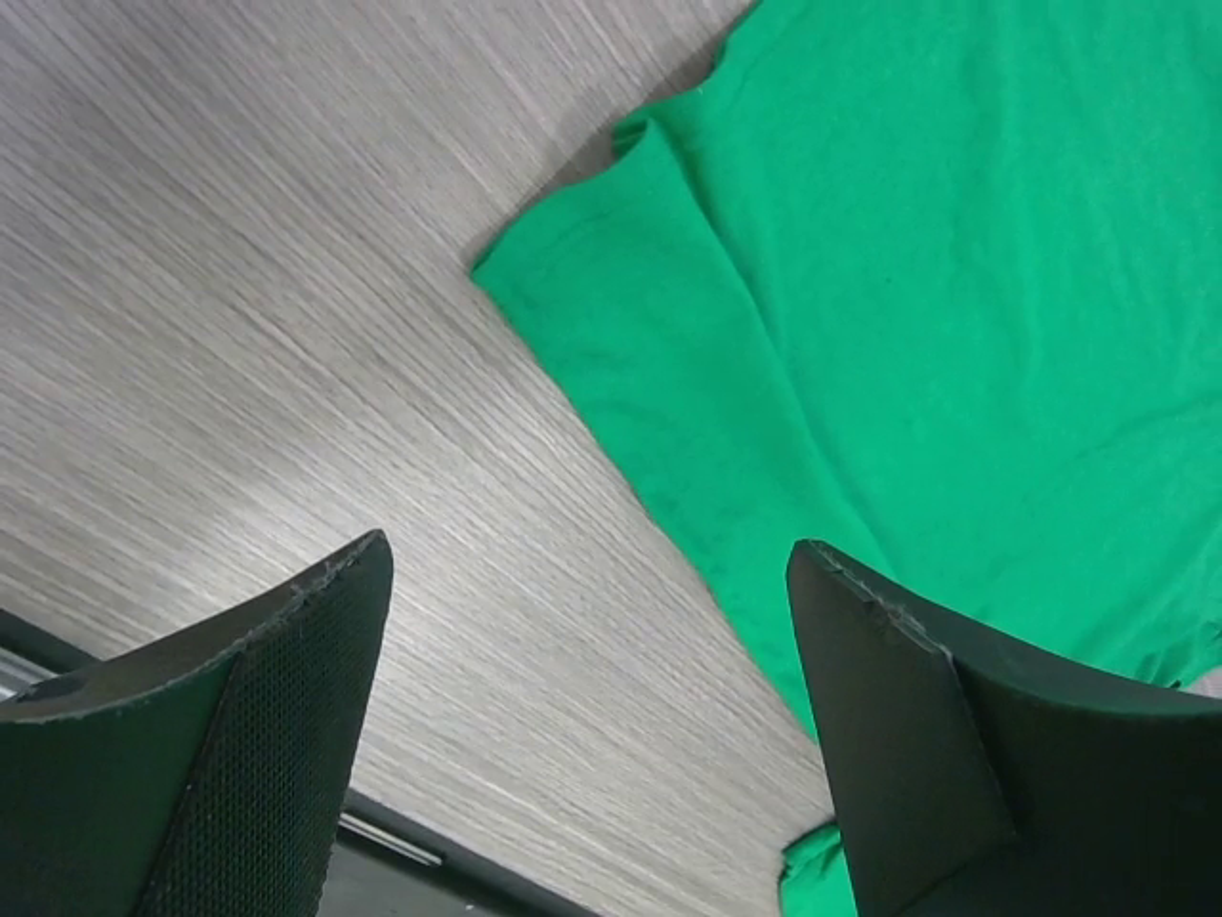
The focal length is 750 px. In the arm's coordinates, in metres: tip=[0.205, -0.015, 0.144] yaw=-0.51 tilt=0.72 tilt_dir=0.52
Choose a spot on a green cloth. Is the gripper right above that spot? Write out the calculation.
Green cloth: pixel (881, 300)
Spot straight below the gripper: (441, 417)
Offset right in the picture ~ 0.197 m
Offset up in the picture ~ 0.037 m
Picture right, in the arm's axes = (cos(yaw), sin(yaw)) = (cos(-0.51), sin(-0.51)) = (0.873, -0.488)
Picture up, in the arm's axes = (-sin(yaw), cos(yaw)) = (0.488, 0.873)
Move = offset right * picture right + offset up * picture up = 0.197 * (0.873, -0.488) + 0.037 * (0.488, 0.873) = (0.190, -0.064) m
Target = tip + move = (0.205, -0.015) + (0.190, -0.064) = (0.395, -0.079) m
Distance to move = sqrt(0.190**2 + (-0.064)**2) = 0.200 m
Lined up (within 0.02 m)? 0.200 >= 0.02, so no
